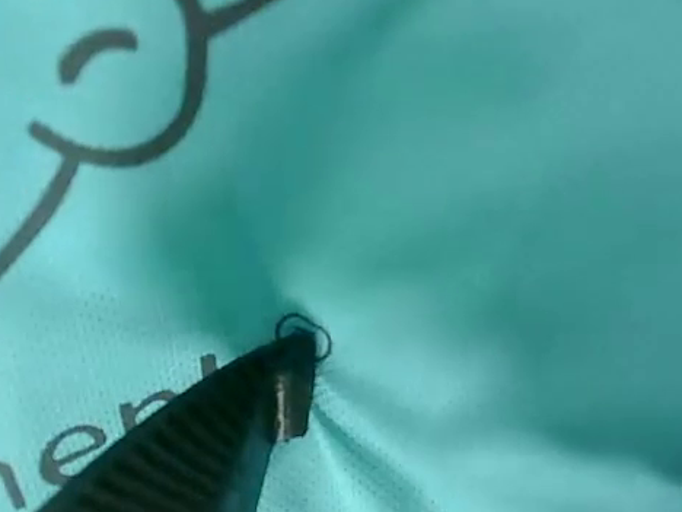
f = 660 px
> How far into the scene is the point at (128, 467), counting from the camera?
Roughly 92 mm
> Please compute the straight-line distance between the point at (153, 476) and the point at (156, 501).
Roughly 4 mm
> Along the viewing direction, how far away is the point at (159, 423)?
Roughly 101 mm
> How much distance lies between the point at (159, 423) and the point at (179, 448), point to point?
Roughly 6 mm
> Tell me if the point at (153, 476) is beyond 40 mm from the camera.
Yes
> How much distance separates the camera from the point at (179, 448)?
Roughly 97 mm
